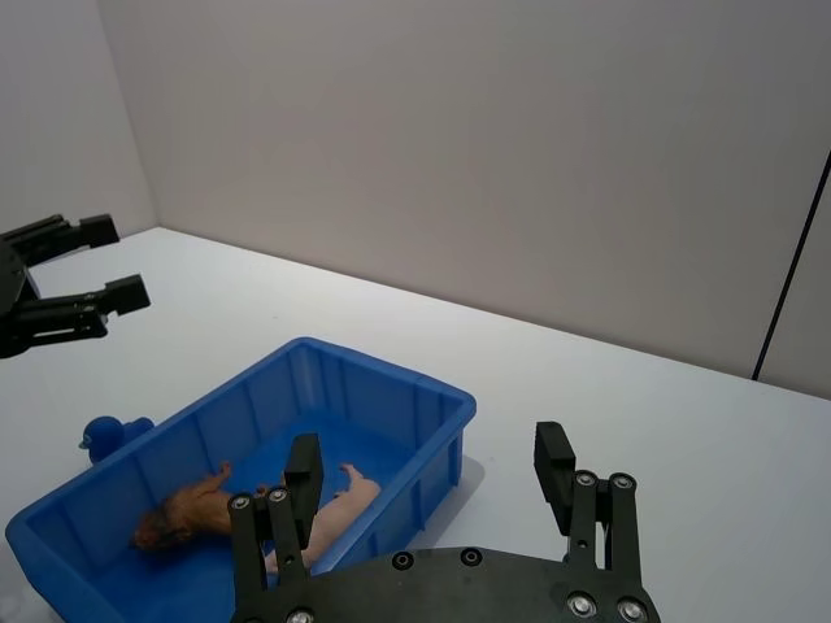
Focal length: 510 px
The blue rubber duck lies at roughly 15.5 inches from the camera.
